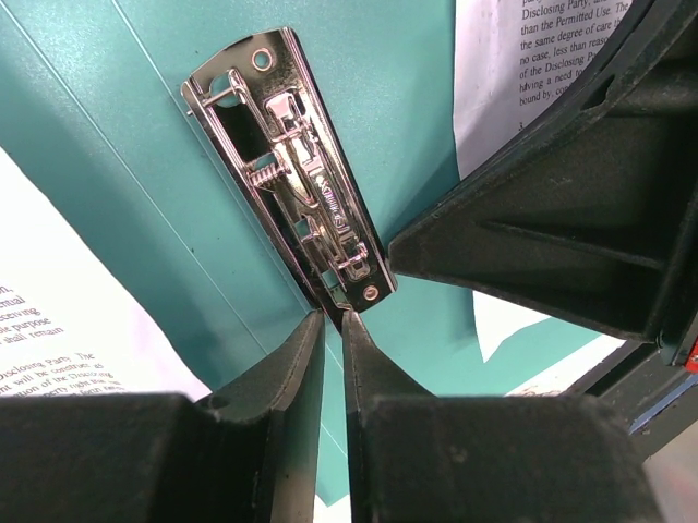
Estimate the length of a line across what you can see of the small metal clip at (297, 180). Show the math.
Real span ≈ 3.1 cm
Edge pixels: (248, 200), (345, 161)
Span in the image = √((345 − 248)² + (200 − 161)²) = 105 px
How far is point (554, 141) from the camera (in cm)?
10.1
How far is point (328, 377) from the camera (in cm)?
17.4
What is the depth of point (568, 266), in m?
0.12
